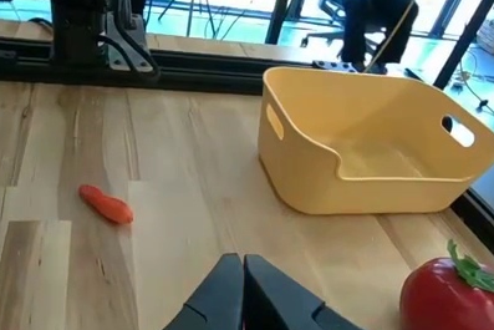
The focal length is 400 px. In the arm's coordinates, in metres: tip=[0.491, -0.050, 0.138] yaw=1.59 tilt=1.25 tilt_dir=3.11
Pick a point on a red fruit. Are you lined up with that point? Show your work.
Red fruit: pixel (458, 301)
Going straight down, the gripper lands: below the image
Gap right in the image ≈ 0.151 m
Gap up in the image ≈ 0.074 m
Image right, in the arm's axes = (cos(yaw), sin(yaw)) = (cos(1.59), sin(1.59)) = (-0.019, 1.000)
Image up, in the arm's axes = (-sin(yaw), cos(yaw)) = (-1.000, -0.019)
Move = gap right × image right + gap up × image up = 0.151 × (-0.019, 1.000) + 0.074 × (-1.000, -0.019) = (-0.077, 0.150) m
New position = tip + move = (0.491, -0.050) + (-0.077, 0.150) = (0.414, 0.100) m
Distance to move = √((-0.077)² + 0.150²) = 0.169 m
Lined up (within 0.02 m)? 0.169 ≥ 0.02, so no
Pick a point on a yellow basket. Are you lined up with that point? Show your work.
Yellow basket: pixel (361, 153)
Going straight down, the gripper lands: below the image
Gap right in the image ≈ 0.180 m
Gap up in the image ≈ 0.309 m
Image right, in the arm's axes = (cos(yaw), sin(yaw)) = (cos(1.59), sin(1.59)) = (-0.019, 1.000)
Image up, in the arm's axes = (-sin(yaw), cos(yaw)) = (-1.000, -0.019)
Move = gap right × image right + gap up × image up = 0.180 × (-0.019, 1.000) + 0.309 × (-1.000, -0.019) = (-0.312, 0.174) m
New position = tip + move = (0.491, -0.050) + (-0.312, 0.174) = (0.179, 0.124) m
Distance to move = √((-0.312)² + 0.174²) = 0.357 m
Lined up (within 0.02 m)? 0.357 ≥ 0.02, so no
